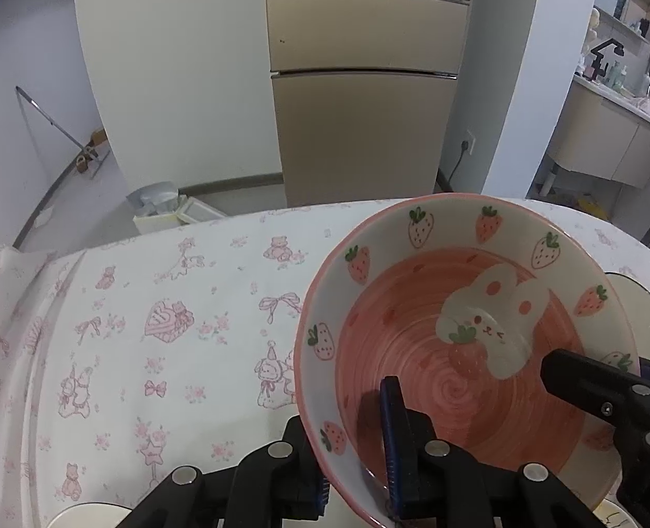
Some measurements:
Q1. Now find how far point x=428, y=225 is from the pink strawberry bowl near x=465, y=360.
(A) 6 centimeters
(B) 5 centimeters
(C) 2 centimeters
(D) 3 centimeters
A1. A

Q2. Work out how far the pink strawberry bowl near x=465, y=360 is from the camera's viewpoint.
(A) 13 centimeters
(B) 23 centimeters
A2. A

Q3. The pink-printed cloth near x=152, y=318 to the fridge near x=366, y=84, how far?
(A) 81 centimeters
(B) 55 centimeters
(C) 38 centimeters
A3. A

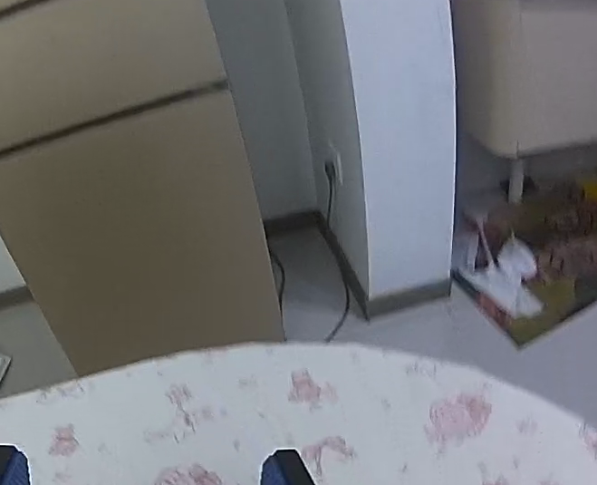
Q4. Now find how far the round table near x=550, y=437 is from the tall beige fridge near x=52, y=74.
(A) 46 centimeters
(B) 88 centimeters
A4. B

Q5. Work out how far the tall beige fridge near x=52, y=74 is from the camera's viewpoint.
(A) 22 centimeters
(B) 85 centimeters
(C) 11 centimeters
(D) 43 centimeters
A5. B

Q6. Point x=572, y=363 to point x=174, y=454, how far?
(A) 551 centimeters
(B) 57 centimeters
(C) 258 centimeters
(D) 121 centimeters
A6. D

